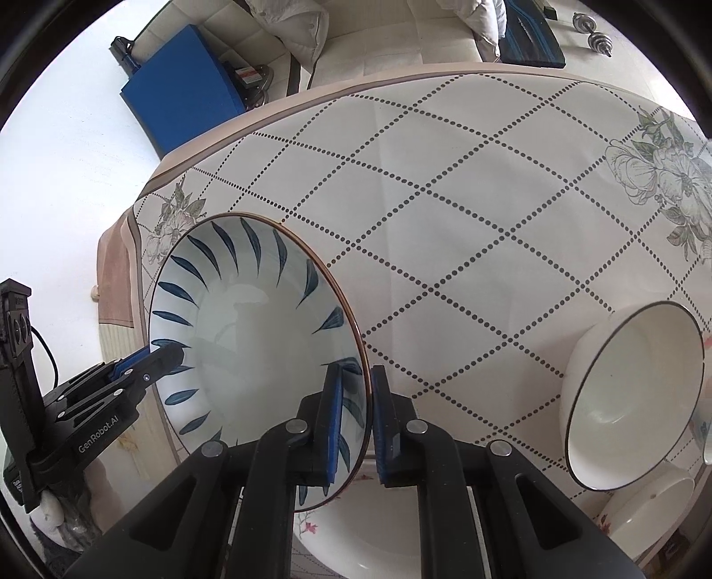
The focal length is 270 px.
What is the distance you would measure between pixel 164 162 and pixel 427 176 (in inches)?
14.07

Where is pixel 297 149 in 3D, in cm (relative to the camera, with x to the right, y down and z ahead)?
(-4.9, -13.0, 20.5)

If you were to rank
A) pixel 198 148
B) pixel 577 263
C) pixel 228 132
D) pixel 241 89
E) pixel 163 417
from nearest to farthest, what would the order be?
pixel 577 263, pixel 228 132, pixel 198 148, pixel 163 417, pixel 241 89

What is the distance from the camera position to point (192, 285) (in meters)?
0.163

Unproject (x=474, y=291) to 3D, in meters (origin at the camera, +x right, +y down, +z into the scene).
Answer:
(0.077, -0.007, 0.163)

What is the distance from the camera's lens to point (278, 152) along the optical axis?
213 mm

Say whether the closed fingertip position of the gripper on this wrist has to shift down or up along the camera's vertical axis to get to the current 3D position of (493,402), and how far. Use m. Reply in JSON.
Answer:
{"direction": "down", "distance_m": 0.033}

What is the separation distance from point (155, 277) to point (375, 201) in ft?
1.086

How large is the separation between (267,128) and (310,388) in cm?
23.3

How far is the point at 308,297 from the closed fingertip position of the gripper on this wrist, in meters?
0.045

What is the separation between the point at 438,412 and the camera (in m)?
0.179

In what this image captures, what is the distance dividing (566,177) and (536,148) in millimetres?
28

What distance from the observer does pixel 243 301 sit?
15.4 centimetres

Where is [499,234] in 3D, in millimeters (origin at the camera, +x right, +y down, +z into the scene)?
(92, -42, 153)

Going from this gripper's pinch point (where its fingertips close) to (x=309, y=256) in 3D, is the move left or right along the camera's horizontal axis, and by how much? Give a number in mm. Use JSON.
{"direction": "left", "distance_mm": 18}

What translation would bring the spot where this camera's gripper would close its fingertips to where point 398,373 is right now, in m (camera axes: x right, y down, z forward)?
(0.030, 0.015, 0.059)

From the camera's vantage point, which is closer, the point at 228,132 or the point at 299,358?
the point at 299,358

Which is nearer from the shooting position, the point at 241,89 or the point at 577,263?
the point at 577,263

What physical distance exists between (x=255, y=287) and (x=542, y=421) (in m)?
0.212

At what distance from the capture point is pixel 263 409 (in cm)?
15.7

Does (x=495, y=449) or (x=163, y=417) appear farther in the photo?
(x=163, y=417)

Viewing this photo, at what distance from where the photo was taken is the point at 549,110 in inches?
4.79

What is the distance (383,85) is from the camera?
0.567 ft

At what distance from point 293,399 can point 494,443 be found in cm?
11.3

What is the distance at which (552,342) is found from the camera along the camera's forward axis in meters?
0.144

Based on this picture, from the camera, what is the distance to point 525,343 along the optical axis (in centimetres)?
15.2

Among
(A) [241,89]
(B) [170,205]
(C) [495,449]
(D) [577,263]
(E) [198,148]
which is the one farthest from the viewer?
(A) [241,89]
